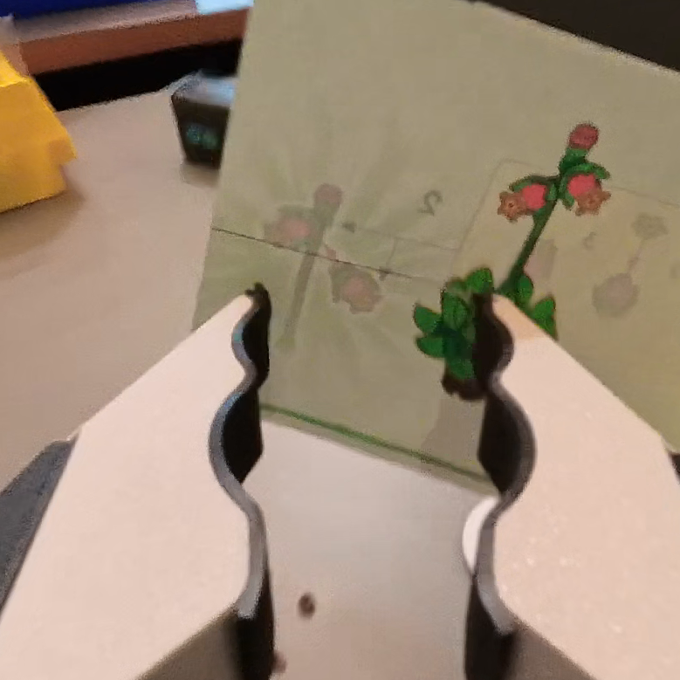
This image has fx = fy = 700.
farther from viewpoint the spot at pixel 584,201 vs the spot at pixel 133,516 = spot at pixel 584,201
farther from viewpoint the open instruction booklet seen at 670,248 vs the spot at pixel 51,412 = spot at pixel 51,412
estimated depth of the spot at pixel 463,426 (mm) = 168
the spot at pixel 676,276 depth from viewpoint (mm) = 153
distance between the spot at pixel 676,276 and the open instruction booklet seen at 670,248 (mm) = 7
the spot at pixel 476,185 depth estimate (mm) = 153
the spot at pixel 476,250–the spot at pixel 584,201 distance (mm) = 26
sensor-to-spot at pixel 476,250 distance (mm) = 158
